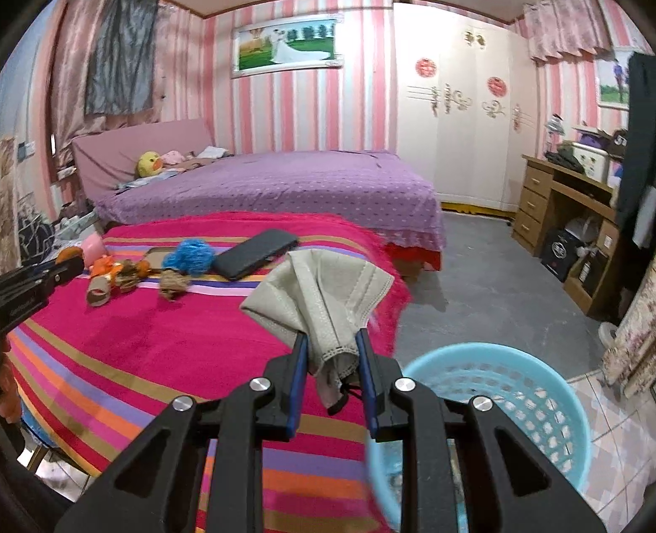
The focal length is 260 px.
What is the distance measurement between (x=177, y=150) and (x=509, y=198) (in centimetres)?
346.7

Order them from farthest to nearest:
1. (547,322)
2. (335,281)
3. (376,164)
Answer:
(376,164), (547,322), (335,281)

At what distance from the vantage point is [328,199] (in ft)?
3.461

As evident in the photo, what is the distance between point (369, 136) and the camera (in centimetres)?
263.8

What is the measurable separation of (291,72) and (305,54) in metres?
0.280

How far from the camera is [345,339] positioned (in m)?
0.109

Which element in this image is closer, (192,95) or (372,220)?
(372,220)

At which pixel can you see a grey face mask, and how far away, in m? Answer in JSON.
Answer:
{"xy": [317, 295], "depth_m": 0.124}

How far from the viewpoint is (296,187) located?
107.5 cm

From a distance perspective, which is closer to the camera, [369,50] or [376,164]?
[376,164]

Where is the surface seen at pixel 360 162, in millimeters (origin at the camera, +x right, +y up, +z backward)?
(215, 687, -1609)

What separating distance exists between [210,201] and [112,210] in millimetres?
810

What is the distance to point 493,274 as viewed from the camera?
1.322 metres

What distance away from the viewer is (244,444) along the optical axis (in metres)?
0.050

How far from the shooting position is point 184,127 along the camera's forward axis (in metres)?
2.245

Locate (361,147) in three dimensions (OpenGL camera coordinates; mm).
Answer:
(374, 1355, -2715)

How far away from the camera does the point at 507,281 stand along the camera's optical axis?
4.104 feet

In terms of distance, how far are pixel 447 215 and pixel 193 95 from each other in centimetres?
321.6

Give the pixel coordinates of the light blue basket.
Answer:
(539, 416)
